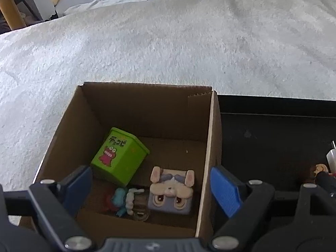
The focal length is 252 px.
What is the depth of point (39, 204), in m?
0.078
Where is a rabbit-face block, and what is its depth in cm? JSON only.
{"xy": [171, 190], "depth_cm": 23.2}
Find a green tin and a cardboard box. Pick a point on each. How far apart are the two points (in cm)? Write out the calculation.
Green tin: pixel (120, 156), depth ≈ 25.5 cm
Cardboard box: pixel (199, 148), depth ≈ 30.0 cm
Offset in the image plane ≈ 9.1 cm
Depth offset = 30.0 - 25.5 = 4.5 cm
Straight-line distance = √(offset in the image plane² + depth offset²) = √(9.1² + 4.5²) = 10.2 cm
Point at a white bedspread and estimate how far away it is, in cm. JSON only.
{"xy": [189, 47], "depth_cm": 47.4}
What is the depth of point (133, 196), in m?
0.261
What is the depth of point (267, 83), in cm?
36.9
